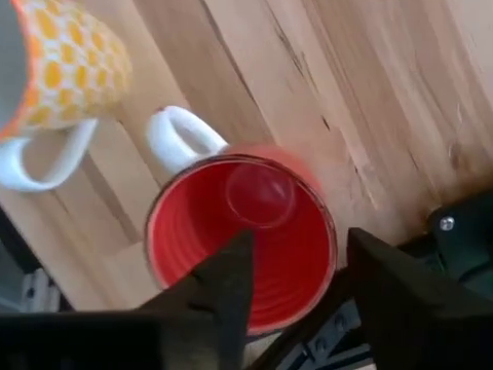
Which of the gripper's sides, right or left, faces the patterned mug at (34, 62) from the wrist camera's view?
left
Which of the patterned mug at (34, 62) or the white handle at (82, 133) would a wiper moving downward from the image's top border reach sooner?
the patterned mug
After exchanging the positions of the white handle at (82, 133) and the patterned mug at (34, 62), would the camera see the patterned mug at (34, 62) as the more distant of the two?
yes
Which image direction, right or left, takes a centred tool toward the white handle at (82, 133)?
left
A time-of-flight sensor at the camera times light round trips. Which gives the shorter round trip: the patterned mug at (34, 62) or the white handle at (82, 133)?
the patterned mug
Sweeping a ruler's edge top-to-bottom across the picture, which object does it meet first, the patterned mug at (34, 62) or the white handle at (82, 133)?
the patterned mug
